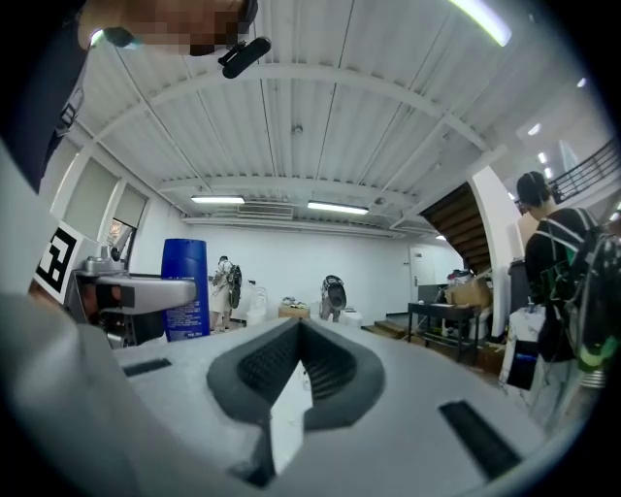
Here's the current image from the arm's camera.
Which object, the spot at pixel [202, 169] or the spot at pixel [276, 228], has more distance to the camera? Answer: spot at pixel [276, 228]
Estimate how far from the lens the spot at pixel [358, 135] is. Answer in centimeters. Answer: 145
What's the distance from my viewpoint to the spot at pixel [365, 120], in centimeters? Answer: 125
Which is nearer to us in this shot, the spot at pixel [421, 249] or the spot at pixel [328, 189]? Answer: spot at pixel [328, 189]
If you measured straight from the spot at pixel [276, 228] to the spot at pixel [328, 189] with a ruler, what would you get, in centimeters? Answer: 184
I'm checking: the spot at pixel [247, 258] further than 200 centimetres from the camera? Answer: Yep
